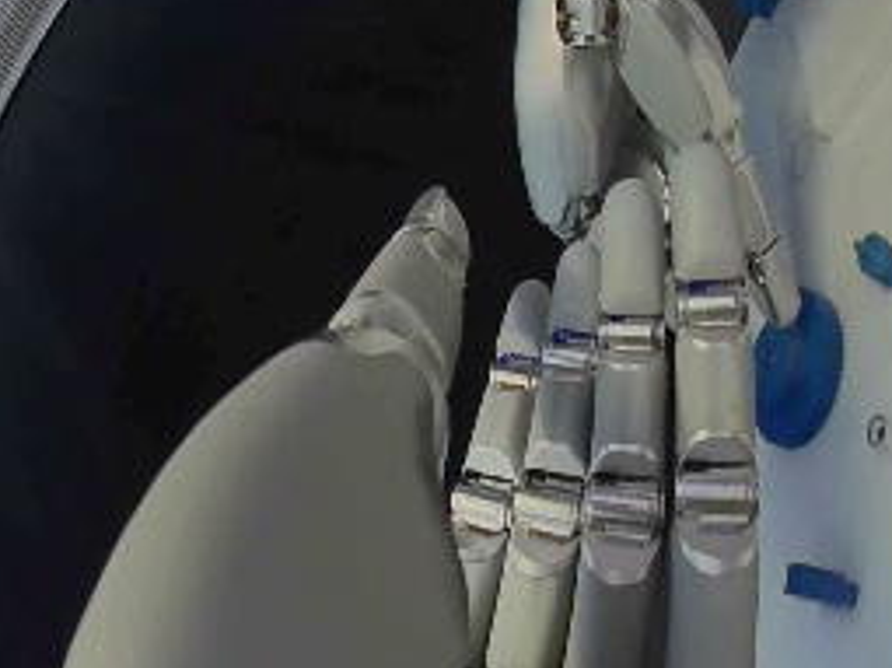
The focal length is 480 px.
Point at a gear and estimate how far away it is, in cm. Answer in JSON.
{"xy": [795, 361], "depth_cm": 16.9}
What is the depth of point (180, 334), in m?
0.684
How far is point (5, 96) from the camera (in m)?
0.996
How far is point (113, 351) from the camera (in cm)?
70.8
